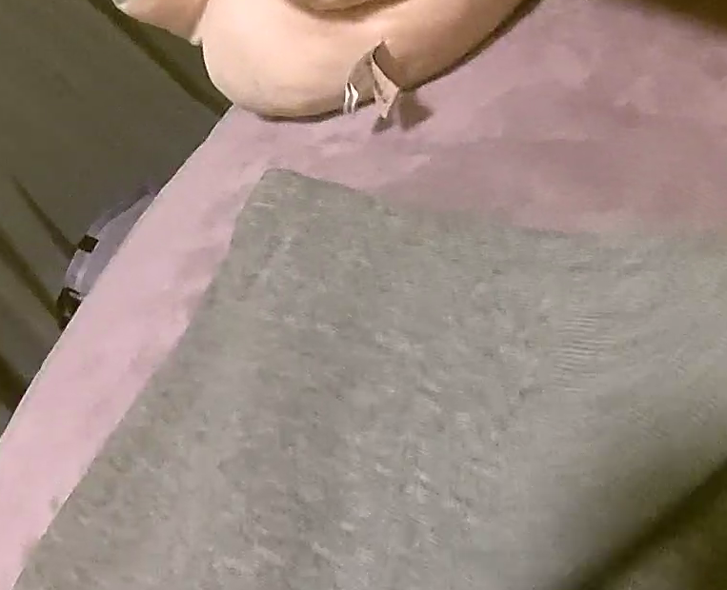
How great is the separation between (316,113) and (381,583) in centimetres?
27.8

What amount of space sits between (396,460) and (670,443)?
0.077 metres

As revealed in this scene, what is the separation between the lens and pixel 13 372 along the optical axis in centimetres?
114.5

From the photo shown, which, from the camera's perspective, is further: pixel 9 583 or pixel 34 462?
pixel 34 462

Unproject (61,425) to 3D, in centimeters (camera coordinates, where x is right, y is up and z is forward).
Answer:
(-15.5, -6.0, 34.0)

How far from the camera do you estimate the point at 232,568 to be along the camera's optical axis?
20.5cm

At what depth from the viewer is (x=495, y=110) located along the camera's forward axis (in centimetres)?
29.7

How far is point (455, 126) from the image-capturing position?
30.5 centimetres

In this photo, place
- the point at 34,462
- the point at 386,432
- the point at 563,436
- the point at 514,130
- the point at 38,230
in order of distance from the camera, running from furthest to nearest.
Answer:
the point at 38,230, the point at 34,462, the point at 514,130, the point at 386,432, the point at 563,436

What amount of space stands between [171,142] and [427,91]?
0.998 m

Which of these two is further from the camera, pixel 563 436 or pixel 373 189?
pixel 373 189

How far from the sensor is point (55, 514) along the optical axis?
0.291m

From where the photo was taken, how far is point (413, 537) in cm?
17.6

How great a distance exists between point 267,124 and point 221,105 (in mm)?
895

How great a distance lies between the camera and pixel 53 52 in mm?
1107

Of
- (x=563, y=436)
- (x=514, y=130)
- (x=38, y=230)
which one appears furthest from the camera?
(x=38, y=230)

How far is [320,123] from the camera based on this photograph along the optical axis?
38.6cm

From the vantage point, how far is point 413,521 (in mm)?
179

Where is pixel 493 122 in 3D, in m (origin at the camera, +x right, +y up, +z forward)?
(0.052, 0.074, 0.292)

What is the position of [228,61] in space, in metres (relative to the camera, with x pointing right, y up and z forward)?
(-0.079, 0.141, 0.406)

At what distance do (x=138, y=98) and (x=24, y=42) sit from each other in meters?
0.234

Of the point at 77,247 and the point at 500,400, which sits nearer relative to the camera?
the point at 500,400

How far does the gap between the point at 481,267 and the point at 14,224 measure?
3.633ft
